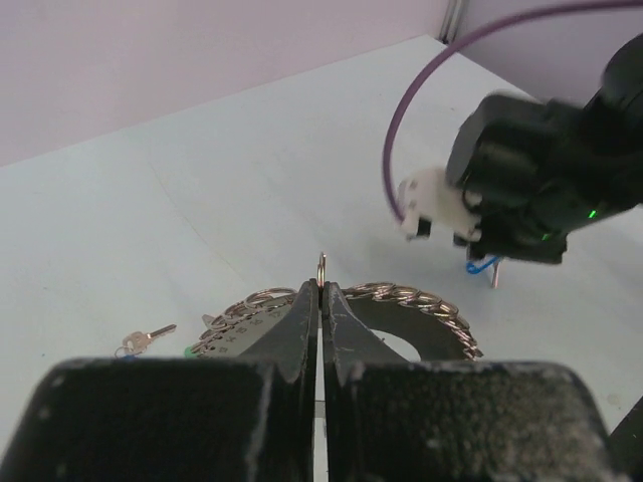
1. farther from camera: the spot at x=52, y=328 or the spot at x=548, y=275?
spot at x=548, y=275
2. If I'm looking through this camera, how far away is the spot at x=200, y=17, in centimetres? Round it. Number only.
56
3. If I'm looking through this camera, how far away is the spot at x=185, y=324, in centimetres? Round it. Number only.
42
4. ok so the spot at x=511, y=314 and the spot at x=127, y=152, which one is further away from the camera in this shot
spot at x=127, y=152
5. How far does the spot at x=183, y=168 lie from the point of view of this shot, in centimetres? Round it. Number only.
56
